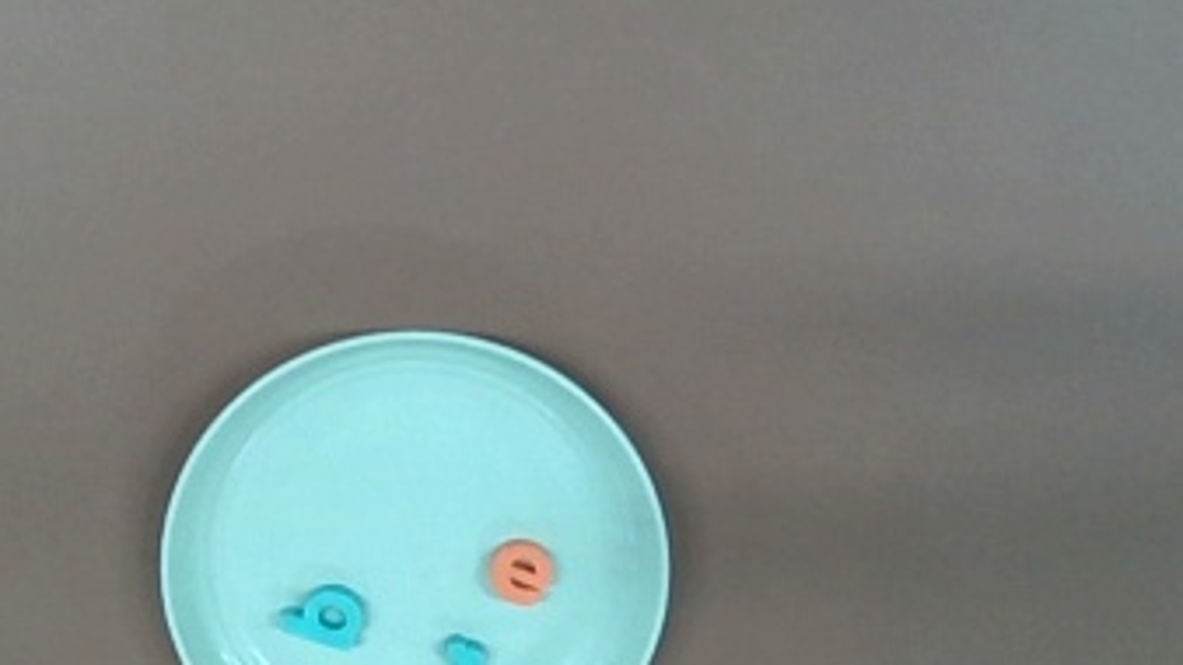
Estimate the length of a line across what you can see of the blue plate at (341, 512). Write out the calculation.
Physical span ≈ 19.7 cm
Opposite edges: (162, 568), (666, 568)
Apparent span = 666 - 162 = 504 px
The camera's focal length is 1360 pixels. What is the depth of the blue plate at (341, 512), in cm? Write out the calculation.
Distance from the camera = focal length * physical span / apparent span = 1360 * 19.7 / 504 = 53.2 cm
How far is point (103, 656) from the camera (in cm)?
56.4
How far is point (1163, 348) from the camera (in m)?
0.53
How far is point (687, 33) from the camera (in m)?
0.50
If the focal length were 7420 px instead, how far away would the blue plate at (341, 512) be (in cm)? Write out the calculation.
Distance from the camera = focal length * physical span / apparent span = 7420 * 19.7 / 504 = 290.0 cm
